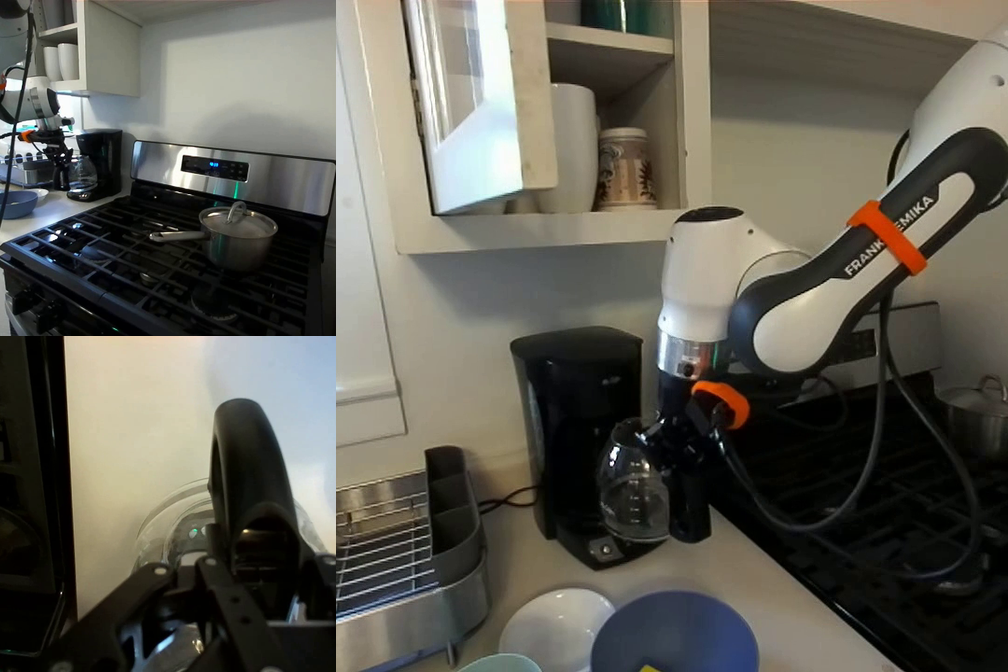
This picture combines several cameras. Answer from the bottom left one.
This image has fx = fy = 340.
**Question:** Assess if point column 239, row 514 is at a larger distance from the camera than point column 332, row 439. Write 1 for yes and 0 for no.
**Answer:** 0

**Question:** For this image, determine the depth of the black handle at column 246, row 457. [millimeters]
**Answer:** 148 millimeters

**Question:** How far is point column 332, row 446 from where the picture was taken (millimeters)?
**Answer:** 296 millimeters

